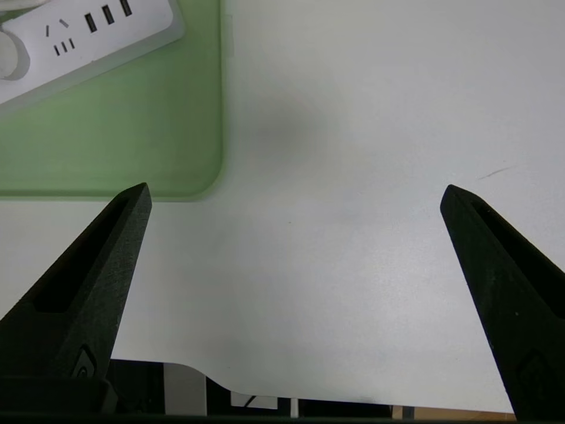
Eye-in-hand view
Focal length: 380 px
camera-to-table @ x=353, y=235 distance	0.298 metres
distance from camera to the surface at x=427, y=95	0.284 metres
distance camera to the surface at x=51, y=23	0.258 metres
